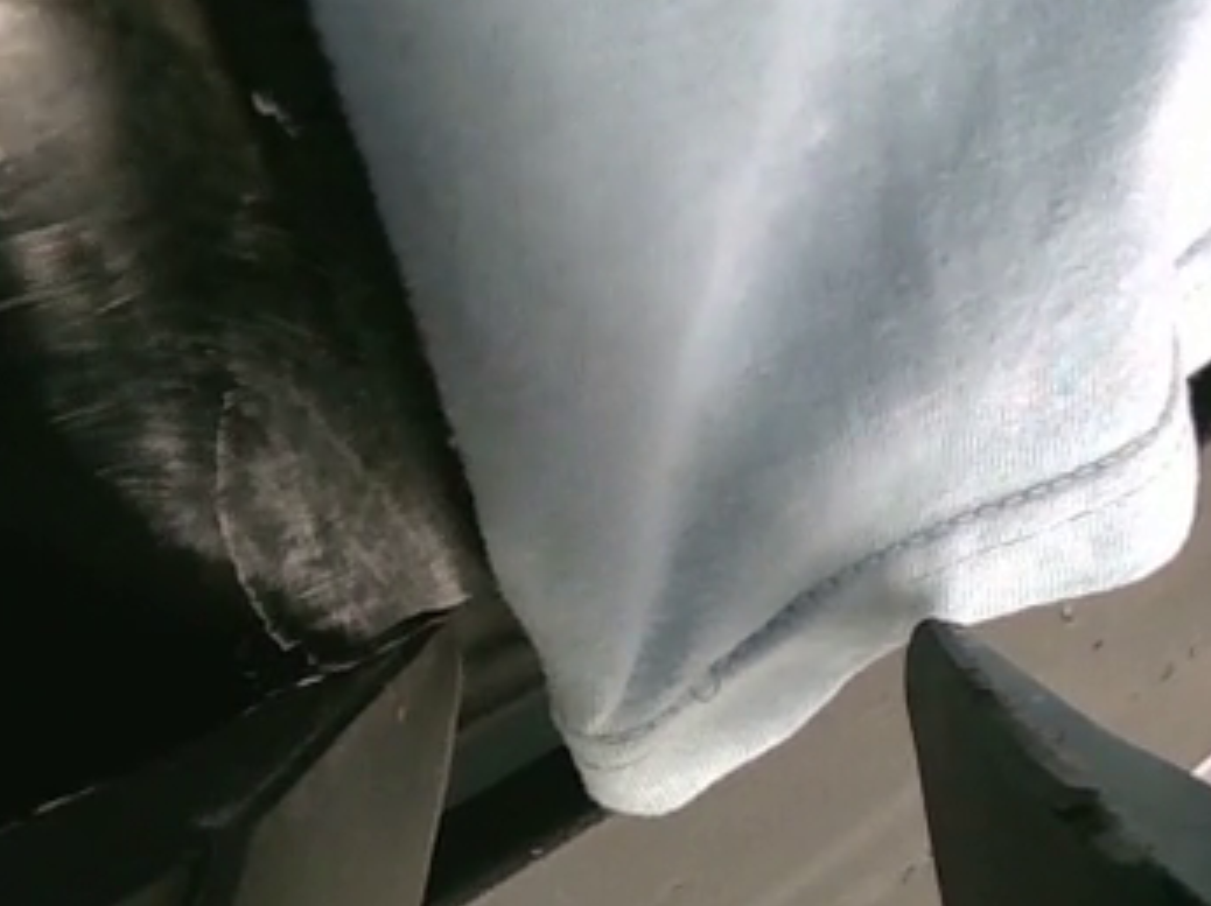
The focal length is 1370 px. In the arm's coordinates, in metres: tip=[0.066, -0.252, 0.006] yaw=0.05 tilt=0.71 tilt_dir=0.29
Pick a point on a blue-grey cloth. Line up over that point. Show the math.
Blue-grey cloth: at (887, 43)
Where the gripper would land: (670, 655)
Error right in the picture ≈ 0.017 m
Error up in the picture ≈ 0.067 m
Picture right, in the arm's axes = (cos(yaw), sin(yaw)) = (cos(0.05), sin(0.05)) = (0.999, 0.050)
Picture up, in the arm's axes = (-sin(yaw), cos(yaw)) = (-0.050, 0.999)
Move = error right × picture right + error up × picture up = 0.017 × (0.999, 0.050) + 0.067 × (-0.050, 0.999) = (0.014, 0.068) m
Target = tip + move = (0.066, -0.252) + (0.014, 0.068) = (0.080, -0.184) m
Distance to move = √(0.014² + 0.068²) = 0.069 m
Lined up before the move (within 0.02 m)? 0.069 ≥ 0.02, so no
